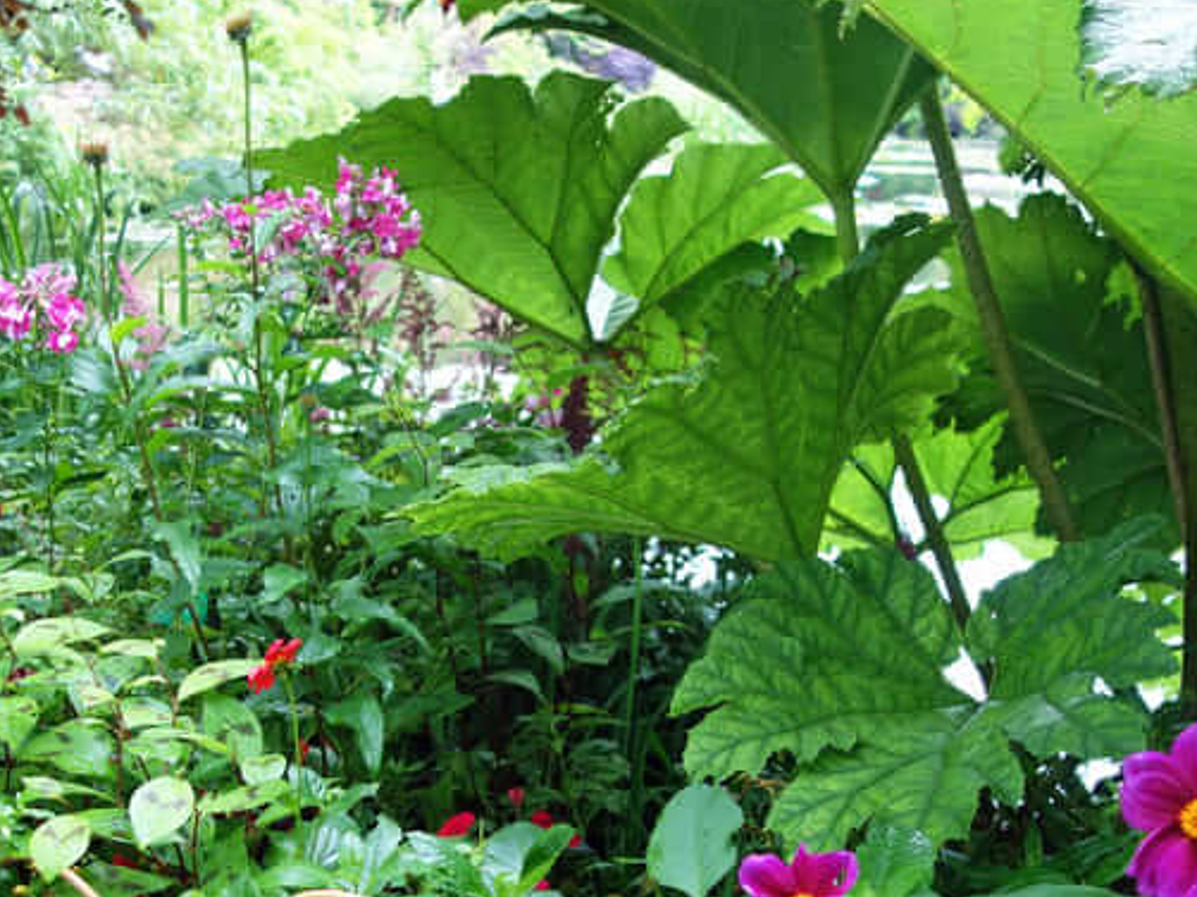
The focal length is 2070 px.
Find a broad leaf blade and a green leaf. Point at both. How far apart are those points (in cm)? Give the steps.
Broad leaf blade: at (506, 182), depth ≈ 215.4 cm
Green leaf: at (737, 423), depth ≈ 172.2 cm
Difference in the image plane ≈ 37.7 cm
Depth difference = 215.4 - 172.2 = 43.2 cm
Total distance = √(difference in the image plane² + depth difference²) = √(37.7² + 43.2²) = 57.3 cm
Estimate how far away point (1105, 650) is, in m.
1.59
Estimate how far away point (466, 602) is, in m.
2.13
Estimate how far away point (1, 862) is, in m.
1.90
